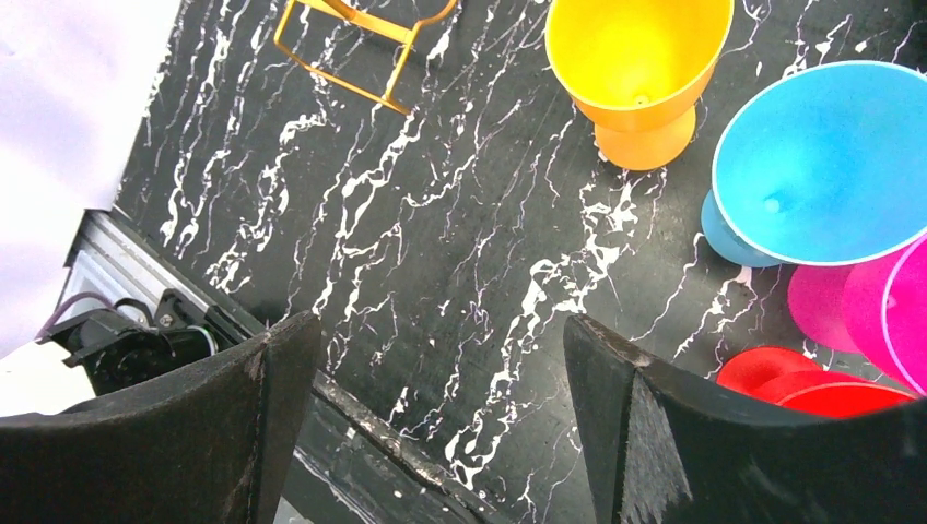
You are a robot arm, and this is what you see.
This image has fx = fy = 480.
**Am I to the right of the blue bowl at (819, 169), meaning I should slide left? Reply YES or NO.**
NO

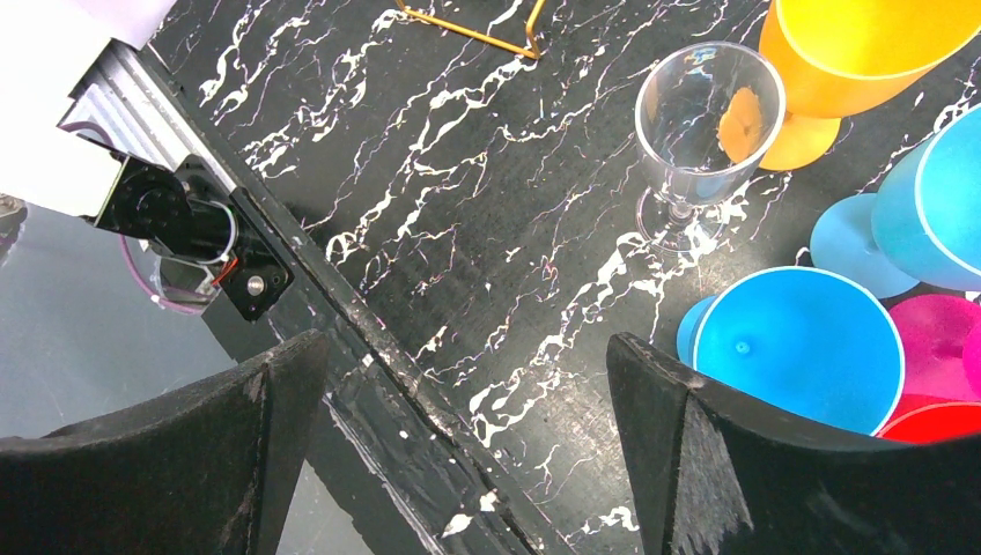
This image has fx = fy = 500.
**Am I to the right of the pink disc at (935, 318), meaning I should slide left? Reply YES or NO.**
NO

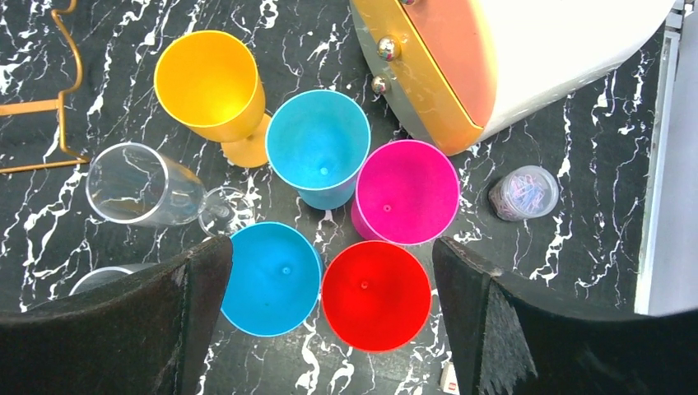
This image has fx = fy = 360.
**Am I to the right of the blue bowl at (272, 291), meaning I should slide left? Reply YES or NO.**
YES

